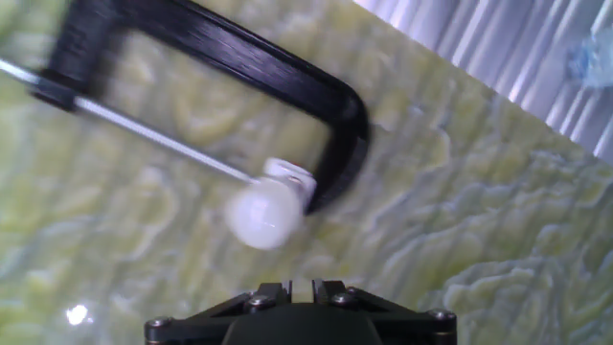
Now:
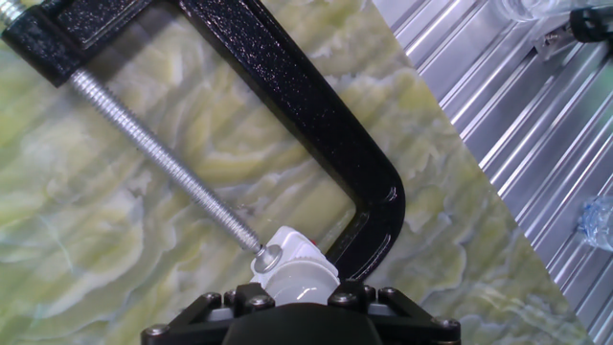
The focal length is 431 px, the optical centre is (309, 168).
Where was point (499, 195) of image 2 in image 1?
[467, 72]
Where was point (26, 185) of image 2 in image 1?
[88, 182]
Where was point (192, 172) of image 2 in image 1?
[184, 140]
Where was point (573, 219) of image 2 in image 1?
[563, 66]
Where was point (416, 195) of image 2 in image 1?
[379, 100]
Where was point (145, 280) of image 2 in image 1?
[185, 221]
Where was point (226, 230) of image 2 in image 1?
[225, 173]
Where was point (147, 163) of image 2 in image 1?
[155, 144]
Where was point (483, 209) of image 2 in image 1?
[452, 90]
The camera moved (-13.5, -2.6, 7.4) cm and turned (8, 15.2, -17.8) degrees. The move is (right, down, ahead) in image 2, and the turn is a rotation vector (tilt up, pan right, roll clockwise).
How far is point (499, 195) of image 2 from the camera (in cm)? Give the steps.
Same point in image 1: (467, 72)
Lens distortion: small
With the camera's turn undone = (467, 72) rotated by (-8, -15.2, 17.8) degrees = (357, 169)
Shift in x = 357 - 499 = -142 px
Pixels from centre = 357 - 309 = 48 px
Depth = (focal length * move right - pixels from centre * move ahead) / shift = (431 * (-13.5) - 48 * 7.4) / (-142) = (-5818.5 - 355.2) / (-142) = -6173.7 / (-142) = 43.5 cm
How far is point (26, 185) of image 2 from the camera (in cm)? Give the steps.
Same point in image 1: (88, 182)
Lens distortion: small
With the camera's turn undone = (88, 182) rotated by (-8, -15.2, 17.8) degrees = (-85, 148)
Shift in x = -85 - 26 = -111 px
Pixels from centre = -85 - 309 = -394 px
Depth = (focal length * move right - pixels from centre * move ahead) / shift = (431 * (-13.5) - (-394) * 7.4) / (-111) = (-5818.5 - (-2915.6)) / (-111) = -2902.9 / (-111) = 26.2 cm
